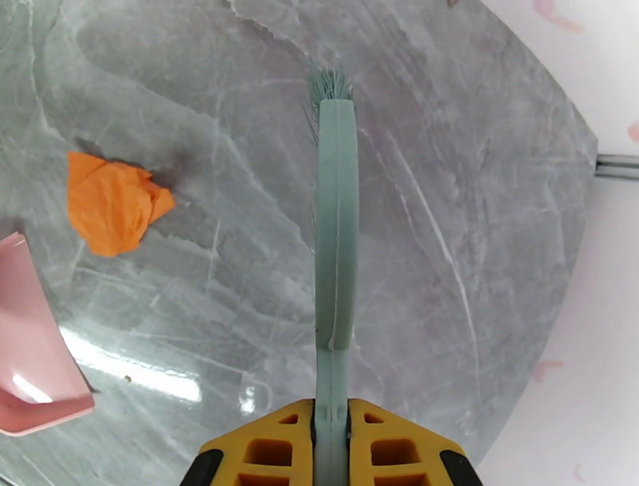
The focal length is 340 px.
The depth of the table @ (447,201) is 271 millimetres.
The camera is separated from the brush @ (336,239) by 75 millimetres.
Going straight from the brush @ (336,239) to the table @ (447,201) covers 223 millimetres.
